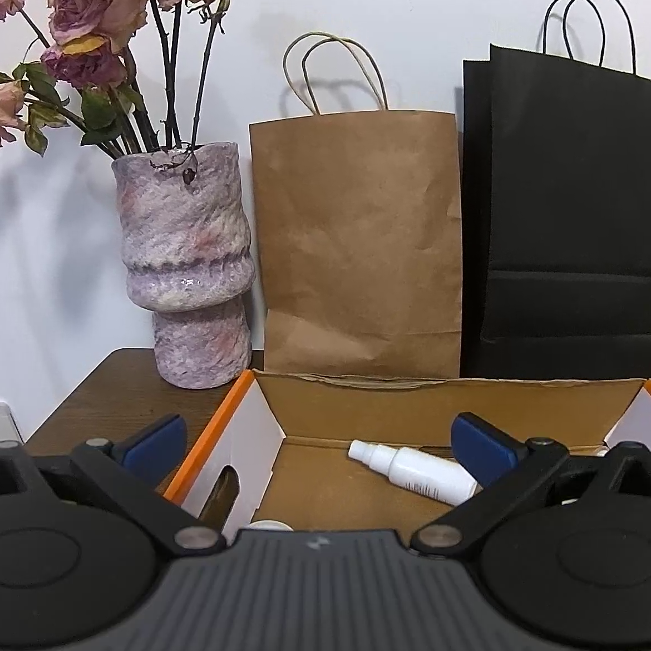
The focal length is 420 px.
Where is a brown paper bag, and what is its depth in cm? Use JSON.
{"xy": [357, 207], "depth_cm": 37.9}
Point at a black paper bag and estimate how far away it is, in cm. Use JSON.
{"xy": [580, 187], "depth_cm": 30.2}
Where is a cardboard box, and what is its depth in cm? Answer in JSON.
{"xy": [283, 430], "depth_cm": 32.8}
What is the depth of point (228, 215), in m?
0.365
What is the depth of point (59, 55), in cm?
20.5
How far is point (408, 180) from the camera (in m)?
0.364
